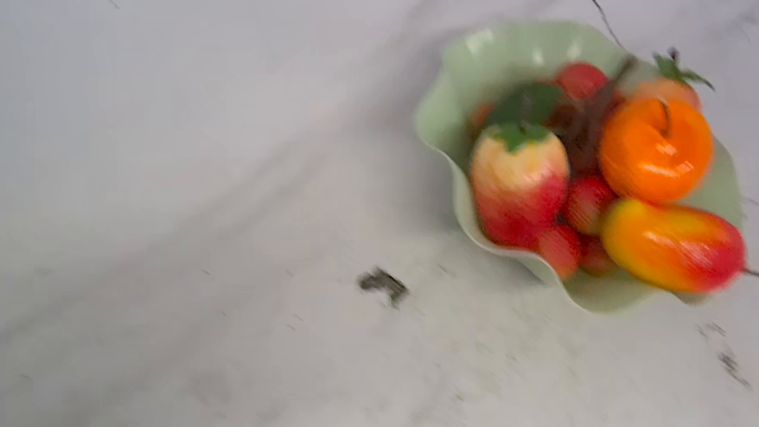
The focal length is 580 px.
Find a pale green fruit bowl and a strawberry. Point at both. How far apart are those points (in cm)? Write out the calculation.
Pale green fruit bowl: at (511, 53), depth: about 43.0 cm
Strawberry: at (517, 168), depth: about 33.0 cm
Gap in the image plane: about 9.9 cm
Depth gap = 43.0 - 33.0 = 10.0 cm
Distance = sqrt(gap in the image plane^2 + depth gap^2) = sqrt(9.9^2 + 10.0^2) = 14.1 cm
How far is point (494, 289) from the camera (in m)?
0.393
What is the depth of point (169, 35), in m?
0.425
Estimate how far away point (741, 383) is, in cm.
40.7
